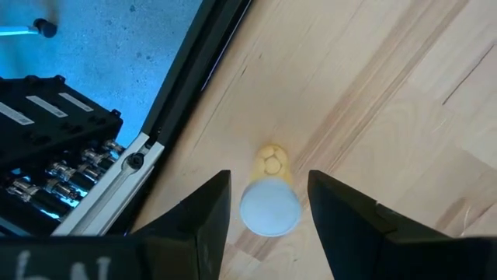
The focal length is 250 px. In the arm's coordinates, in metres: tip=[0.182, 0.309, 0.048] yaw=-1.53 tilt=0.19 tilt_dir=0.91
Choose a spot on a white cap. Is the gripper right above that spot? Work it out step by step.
White cap: pixel (269, 205)
Going straight down, the gripper lands at: (272, 182)
Offset right in the image ≈ 0.000 m
Offset up in the image ≈ -0.008 m
Image right, in the arm's axes = (cos(yaw), sin(yaw)) = (cos(-1.53), sin(-1.53)) = (0.041, -0.999)
Image up, in the arm's axes = (-sin(yaw), cos(yaw)) = (0.999, 0.041)
Move = offset right × image right + offset up × image up = 0.000 × (0.041, -0.999) + (-0.008) × (0.999, 0.041) = (-0.008, 0.000) m
New position = tip + move = (0.182, 0.309) + (-0.008, 0.000) = (0.174, 0.309) m
Length of the move = √((-0.008)² + 0.000²) = 0.008 m
Lined up (within 0.02 m)? 0.008 < 0.02, so yes
